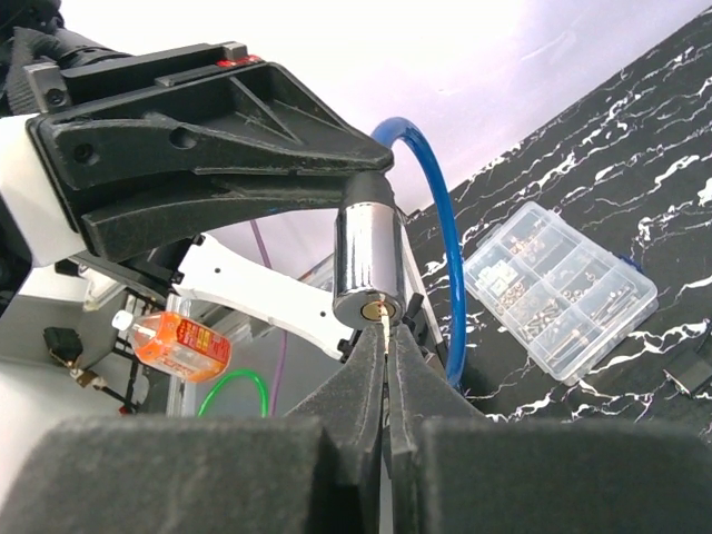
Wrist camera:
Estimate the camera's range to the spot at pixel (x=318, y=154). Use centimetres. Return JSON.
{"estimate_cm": 19.0}
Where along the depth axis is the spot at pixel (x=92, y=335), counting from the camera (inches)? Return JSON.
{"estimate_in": 93.4}
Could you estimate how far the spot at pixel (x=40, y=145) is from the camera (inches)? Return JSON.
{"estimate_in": 7.0}
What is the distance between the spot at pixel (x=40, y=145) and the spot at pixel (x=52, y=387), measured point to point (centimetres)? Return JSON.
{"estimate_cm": 255.6}
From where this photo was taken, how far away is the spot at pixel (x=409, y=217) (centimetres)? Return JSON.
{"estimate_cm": 81.2}
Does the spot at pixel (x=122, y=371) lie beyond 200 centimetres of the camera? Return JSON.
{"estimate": true}
